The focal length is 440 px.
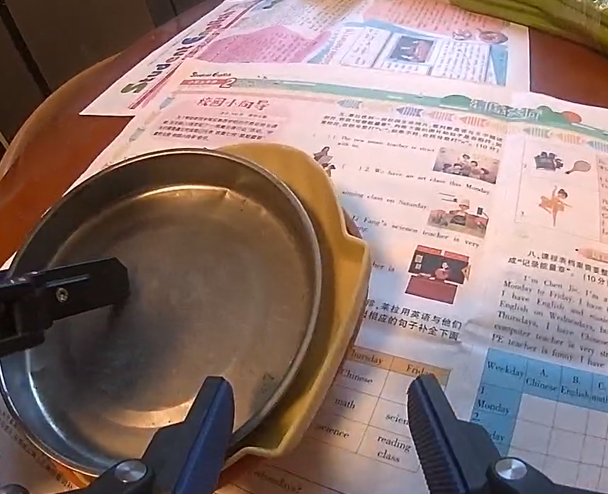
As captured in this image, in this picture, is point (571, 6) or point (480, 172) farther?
point (571, 6)

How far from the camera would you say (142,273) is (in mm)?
172

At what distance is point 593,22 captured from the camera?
265 millimetres

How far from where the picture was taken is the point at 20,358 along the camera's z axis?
0.477 ft

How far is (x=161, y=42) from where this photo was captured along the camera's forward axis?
0.446 m

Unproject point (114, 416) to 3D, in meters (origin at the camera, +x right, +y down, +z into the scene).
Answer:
(-0.070, 0.061, 0.139)

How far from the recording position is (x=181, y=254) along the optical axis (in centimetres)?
17.3

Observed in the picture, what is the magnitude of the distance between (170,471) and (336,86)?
0.890 ft

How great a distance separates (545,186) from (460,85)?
0.357ft

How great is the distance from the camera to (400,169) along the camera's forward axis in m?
0.225

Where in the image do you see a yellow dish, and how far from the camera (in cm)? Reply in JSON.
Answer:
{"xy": [329, 276], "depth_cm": 14.3}

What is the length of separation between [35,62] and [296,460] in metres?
1.219

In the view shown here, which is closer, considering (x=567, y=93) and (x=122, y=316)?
(x=122, y=316)

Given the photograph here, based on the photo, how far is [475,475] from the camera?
0.232 ft

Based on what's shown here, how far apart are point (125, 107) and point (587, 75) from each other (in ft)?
1.255

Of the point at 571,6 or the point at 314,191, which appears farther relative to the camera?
the point at 571,6

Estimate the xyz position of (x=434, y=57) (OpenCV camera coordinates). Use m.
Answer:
(0.099, -0.149, 0.304)

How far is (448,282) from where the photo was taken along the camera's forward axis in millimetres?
175
